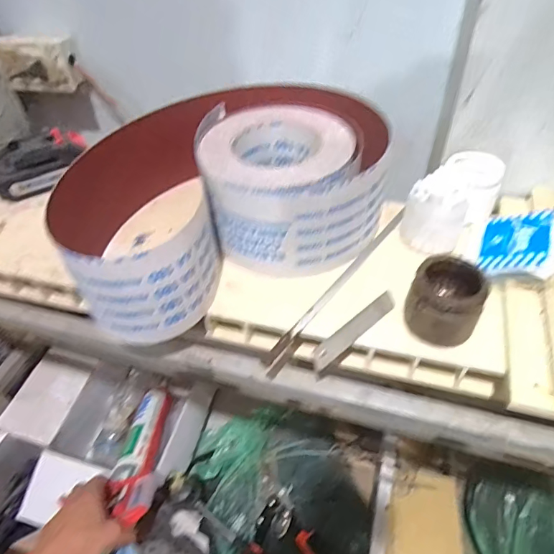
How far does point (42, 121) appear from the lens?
66.8 cm

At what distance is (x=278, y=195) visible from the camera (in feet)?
1.156

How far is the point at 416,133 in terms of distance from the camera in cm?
54.8

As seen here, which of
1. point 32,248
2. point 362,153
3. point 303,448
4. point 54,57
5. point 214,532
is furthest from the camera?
point 303,448

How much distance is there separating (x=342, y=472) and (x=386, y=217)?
43.8 centimetres

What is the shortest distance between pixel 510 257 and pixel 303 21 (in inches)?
14.60

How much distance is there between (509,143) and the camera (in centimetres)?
44.6

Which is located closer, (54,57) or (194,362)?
(194,362)

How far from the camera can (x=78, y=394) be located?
760 mm

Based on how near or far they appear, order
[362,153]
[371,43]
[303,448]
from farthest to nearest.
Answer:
[303,448] → [371,43] → [362,153]

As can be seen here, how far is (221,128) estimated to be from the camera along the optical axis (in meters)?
0.425

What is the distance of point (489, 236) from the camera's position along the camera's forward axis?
407 mm

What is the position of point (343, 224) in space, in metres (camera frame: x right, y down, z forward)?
(0.059, -0.047, 0.387)

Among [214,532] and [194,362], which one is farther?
[214,532]

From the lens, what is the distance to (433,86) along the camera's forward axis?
515 millimetres

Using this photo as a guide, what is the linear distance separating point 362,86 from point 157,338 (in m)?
0.402

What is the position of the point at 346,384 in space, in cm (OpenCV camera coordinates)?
(6.2, 9.4, 38.5)

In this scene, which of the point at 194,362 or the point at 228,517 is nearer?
the point at 194,362

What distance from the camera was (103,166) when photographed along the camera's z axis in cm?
40.6

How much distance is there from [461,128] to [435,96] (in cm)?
9.3

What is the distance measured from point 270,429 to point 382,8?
0.649 metres

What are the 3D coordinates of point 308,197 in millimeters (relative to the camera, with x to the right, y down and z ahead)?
(25, -64, 354)

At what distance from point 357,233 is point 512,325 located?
0.498 ft
